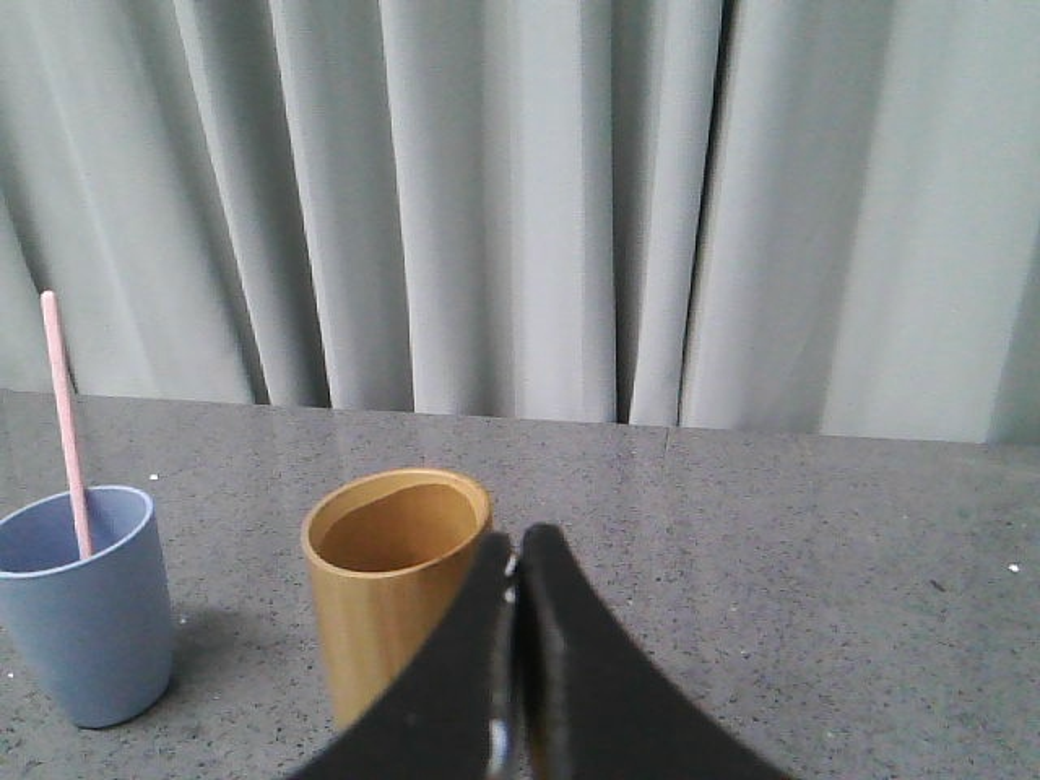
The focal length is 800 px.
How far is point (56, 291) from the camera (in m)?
0.804
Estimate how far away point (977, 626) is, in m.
0.446
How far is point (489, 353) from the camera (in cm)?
74.3
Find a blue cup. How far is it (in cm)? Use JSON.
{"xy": [88, 624], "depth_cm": 37.8}
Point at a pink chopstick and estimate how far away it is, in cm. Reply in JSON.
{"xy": [52, 324], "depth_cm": 41.8}
